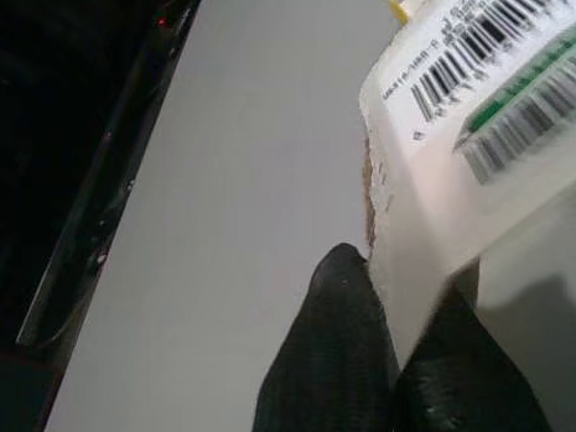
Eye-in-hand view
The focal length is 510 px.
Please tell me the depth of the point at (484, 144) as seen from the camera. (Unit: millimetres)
Depth: 68 mm.
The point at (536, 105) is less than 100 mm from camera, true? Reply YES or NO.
YES.
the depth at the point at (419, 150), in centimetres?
Around 7.9 cm.
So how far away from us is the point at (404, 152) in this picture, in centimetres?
8.2 cm.
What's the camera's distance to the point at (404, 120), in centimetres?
8.6 cm from the camera.
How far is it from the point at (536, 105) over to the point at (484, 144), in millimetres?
It's about 8 mm.
